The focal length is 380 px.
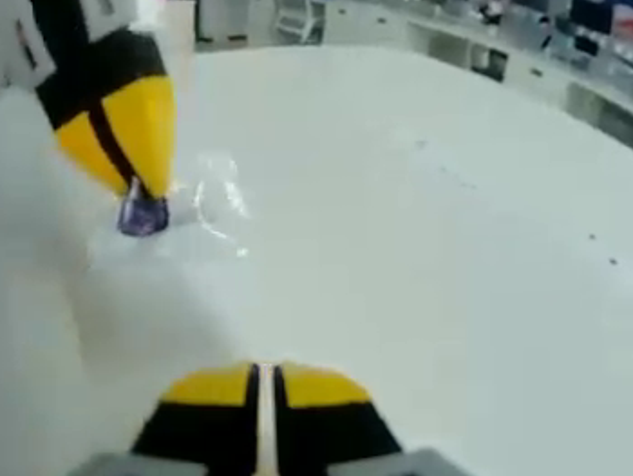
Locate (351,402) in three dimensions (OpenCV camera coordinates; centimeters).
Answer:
(1.0, 4.1, 8.8)

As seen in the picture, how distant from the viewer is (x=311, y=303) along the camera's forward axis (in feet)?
0.637

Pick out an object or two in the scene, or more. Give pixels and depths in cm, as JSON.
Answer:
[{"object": "white table", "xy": [463, 277], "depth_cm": 22.5}]

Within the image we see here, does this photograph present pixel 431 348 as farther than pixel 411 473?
Yes

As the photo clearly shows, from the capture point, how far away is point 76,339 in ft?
0.485

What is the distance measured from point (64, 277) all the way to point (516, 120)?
2.083ft

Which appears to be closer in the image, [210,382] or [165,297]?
[210,382]

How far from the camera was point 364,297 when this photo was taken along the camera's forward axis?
202mm

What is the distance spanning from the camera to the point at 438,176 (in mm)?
331

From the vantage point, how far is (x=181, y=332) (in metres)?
0.166

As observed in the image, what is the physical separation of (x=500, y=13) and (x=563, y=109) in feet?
10.359

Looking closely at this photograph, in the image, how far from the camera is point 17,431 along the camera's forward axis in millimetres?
104

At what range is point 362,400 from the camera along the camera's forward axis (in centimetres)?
8.9

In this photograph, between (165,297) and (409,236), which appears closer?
(165,297)

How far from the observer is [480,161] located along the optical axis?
0.374 meters

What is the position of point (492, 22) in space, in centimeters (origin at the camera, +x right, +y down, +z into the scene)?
(238.9, -265.1, 394.7)

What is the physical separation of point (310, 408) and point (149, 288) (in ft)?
0.429

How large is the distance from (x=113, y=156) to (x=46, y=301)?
93mm
